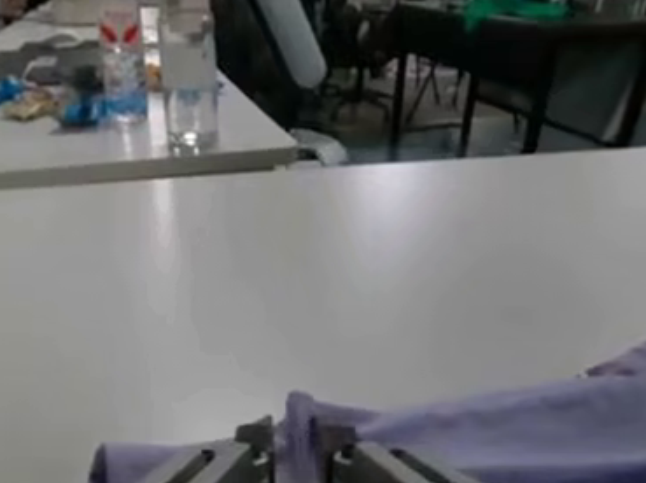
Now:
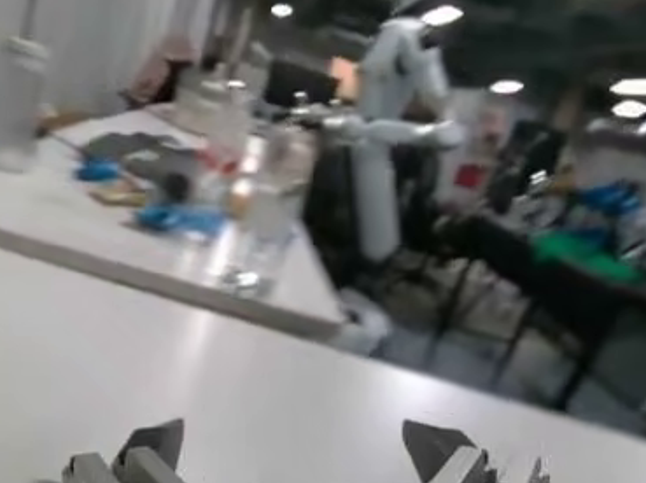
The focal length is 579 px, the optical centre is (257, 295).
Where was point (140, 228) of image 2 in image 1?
[69, 130]
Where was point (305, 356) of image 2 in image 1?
[271, 185]
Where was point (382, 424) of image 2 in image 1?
[362, 216]
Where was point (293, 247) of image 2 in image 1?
[222, 95]
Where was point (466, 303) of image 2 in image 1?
[411, 103]
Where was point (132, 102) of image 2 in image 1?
[6, 19]
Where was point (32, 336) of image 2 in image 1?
[10, 256]
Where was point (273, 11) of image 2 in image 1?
out of view
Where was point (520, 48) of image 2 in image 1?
out of view
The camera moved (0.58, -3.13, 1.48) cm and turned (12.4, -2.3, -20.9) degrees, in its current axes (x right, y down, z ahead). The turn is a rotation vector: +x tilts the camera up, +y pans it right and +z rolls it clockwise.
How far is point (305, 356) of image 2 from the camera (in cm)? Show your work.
Match in image 1: (271, 185)
Lens distortion: small
Without the rotation = (271, 185) rotated by (-12.4, 2.3, 20.9) degrees = (309, 325)
Parallax in y = 325 - 356 = -31 px
Pixels from centre = 325 - 295 = 30 px
Depth = (focal length * move down - pixels from centre * move ahead) / parallax = (579 * (-3.13) - 30 * 1.48) / (-31) = (-1812.27 - 44.4) / (-31) = -1856.67 / (-31) = 59.9 cm
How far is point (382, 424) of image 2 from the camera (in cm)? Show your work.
Match in image 1: (362, 216)
Lens distortion: small
Without the rotation = (362, 216) rotated by (-12.4, 2.3, 20.9) degrees = (385, 386)
Parallax in y = 386 - 424 = -38 px
Pixels from centre = 386 - 295 = 91 px
Depth = (focal length * move down - pixels from centre * move ahead) / parallax = (579 * (-3.13) - 91 * 1.48) / (-38) = (-1812.27 - 134.68) / (-38) = -1946.95 / (-38) = 51.2 cm
